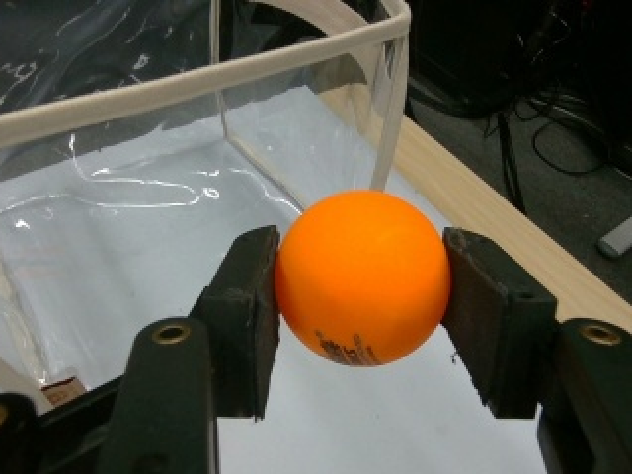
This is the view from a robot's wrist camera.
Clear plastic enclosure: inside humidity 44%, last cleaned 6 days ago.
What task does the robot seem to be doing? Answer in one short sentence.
The gripper is holding a ball by a clear plastic enclosure, perhaps to pick it up or place it.
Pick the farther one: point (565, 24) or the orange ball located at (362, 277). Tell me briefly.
The farther one is point (565, 24).
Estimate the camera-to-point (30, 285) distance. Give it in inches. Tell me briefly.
About 13.0 inches.
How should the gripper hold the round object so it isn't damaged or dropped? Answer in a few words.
Gently, with even pressure on both sides.
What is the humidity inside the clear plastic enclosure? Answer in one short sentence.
The humidity inside the enclosure is 44%.
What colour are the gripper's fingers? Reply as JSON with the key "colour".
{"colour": "black"}
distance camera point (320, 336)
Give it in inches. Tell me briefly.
Close to 3.0 inches.
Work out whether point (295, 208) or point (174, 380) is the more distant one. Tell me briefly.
Point (295, 208) is further.
